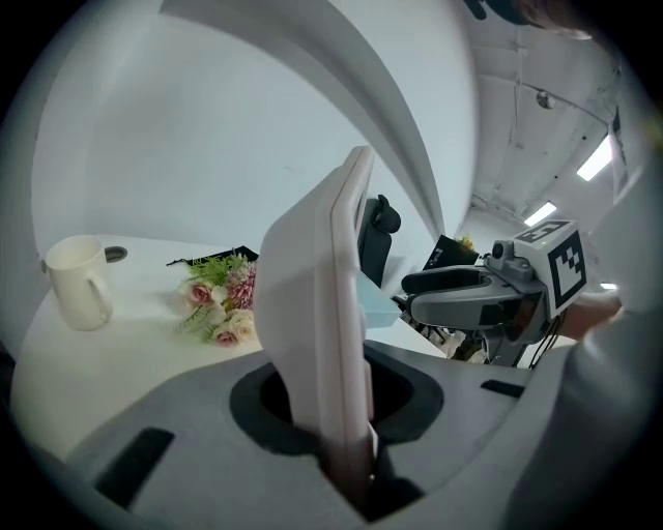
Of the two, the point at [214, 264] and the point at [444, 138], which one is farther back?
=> point at [444, 138]
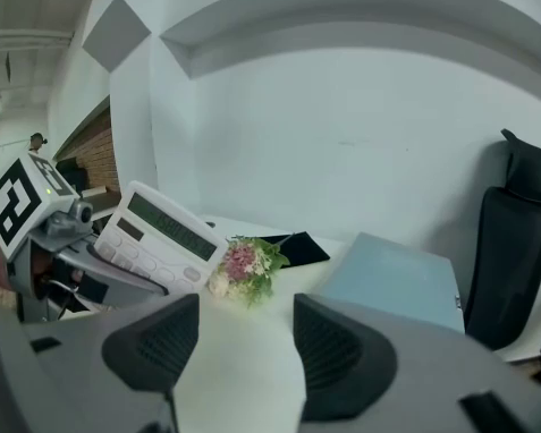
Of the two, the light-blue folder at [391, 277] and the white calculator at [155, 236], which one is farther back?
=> light-blue folder
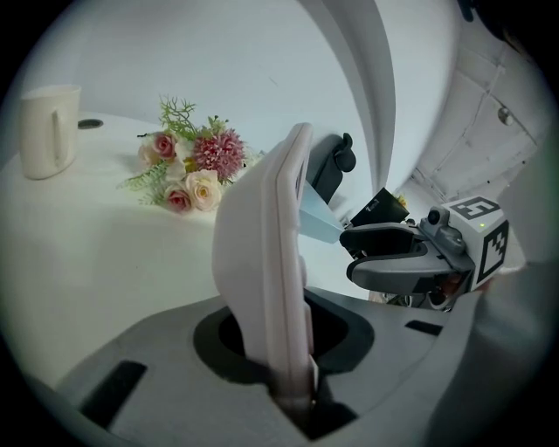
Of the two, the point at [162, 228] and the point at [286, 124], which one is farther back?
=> point at [286, 124]
